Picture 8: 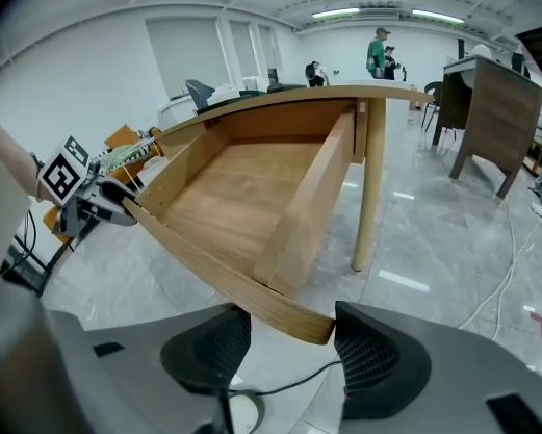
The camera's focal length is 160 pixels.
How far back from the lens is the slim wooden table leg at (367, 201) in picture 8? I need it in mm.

290 mm

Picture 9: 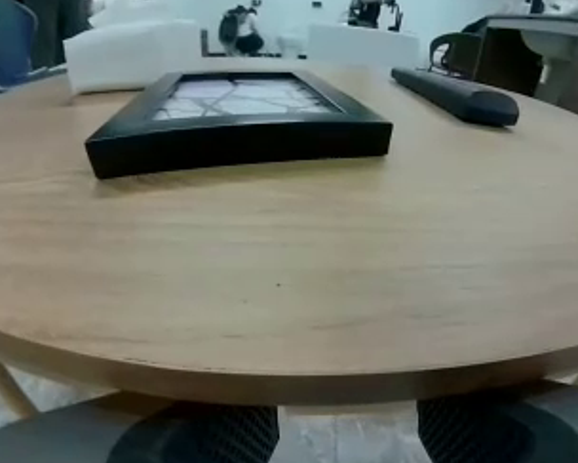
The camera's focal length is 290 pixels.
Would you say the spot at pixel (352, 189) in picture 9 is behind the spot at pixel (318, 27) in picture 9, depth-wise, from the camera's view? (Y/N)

N

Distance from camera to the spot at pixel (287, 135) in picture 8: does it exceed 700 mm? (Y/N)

N

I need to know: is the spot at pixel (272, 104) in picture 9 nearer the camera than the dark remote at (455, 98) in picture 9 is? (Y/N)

Y

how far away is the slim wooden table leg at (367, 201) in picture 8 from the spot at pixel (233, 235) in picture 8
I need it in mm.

277 mm

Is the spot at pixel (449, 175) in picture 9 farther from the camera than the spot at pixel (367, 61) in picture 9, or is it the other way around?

the spot at pixel (367, 61) in picture 9

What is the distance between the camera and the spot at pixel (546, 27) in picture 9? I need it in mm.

671 mm

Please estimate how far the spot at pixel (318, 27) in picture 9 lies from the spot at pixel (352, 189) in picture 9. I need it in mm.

2009 mm

